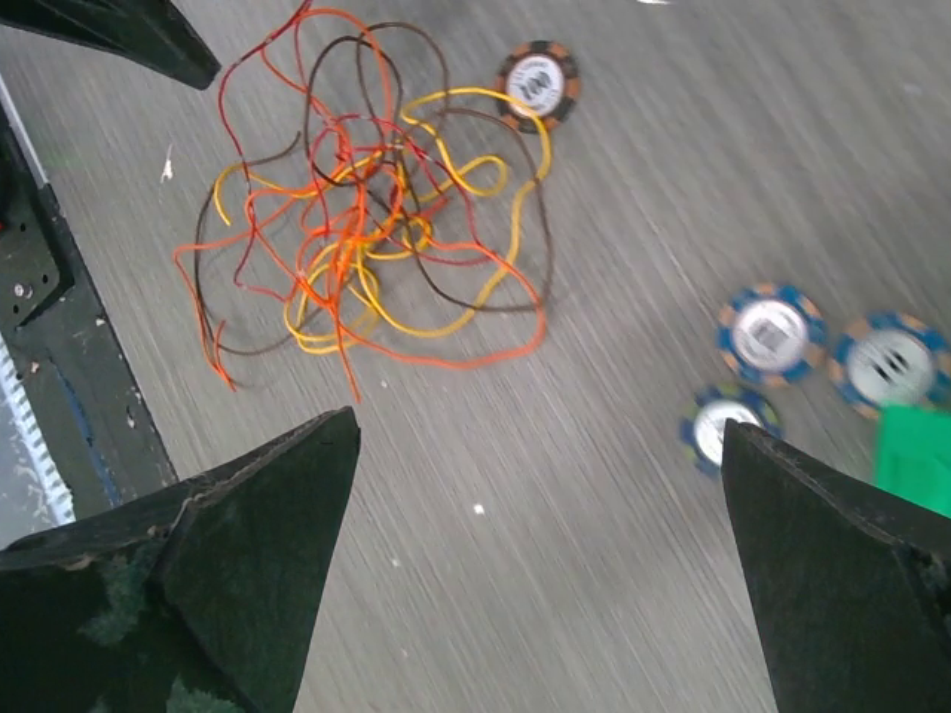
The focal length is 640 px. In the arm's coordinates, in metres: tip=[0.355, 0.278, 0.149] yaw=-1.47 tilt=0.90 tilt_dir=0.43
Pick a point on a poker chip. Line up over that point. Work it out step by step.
Poker chip: pixel (893, 364)
Spot straight below the gripper: (661, 384)
Error right in the image: about 0.089 m
Error up in the image: about 0.011 m
Image right, in the arm's axes = (cos(yaw), sin(yaw)) = (cos(-1.47), sin(-1.47)) = (0.101, -0.995)
Image up, in the arm's axes = (-sin(yaw), cos(yaw)) = (0.995, 0.101)
Move = error right * image right + error up * image up = 0.089 * (0.101, -0.995) + 0.011 * (0.995, 0.101) = (0.020, -0.087) m
Target = tip + move = (0.355, 0.278) + (0.020, -0.087) = (0.375, 0.191) m
Length of the move = sqrt(0.020^2 + (-0.087)^2) = 0.089 m
Lined up to begin with (within 0.02 m)? 0.089 >= 0.02, so no
